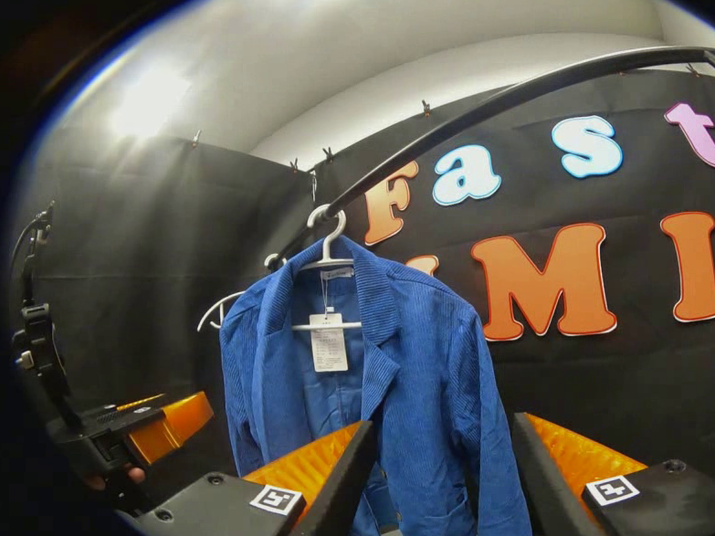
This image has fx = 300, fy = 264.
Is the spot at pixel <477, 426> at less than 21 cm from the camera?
No
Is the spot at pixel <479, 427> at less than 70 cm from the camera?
Yes
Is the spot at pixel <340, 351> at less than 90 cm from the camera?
Yes
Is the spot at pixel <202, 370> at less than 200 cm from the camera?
Yes
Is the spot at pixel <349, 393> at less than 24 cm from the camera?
No
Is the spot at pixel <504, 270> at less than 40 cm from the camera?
No
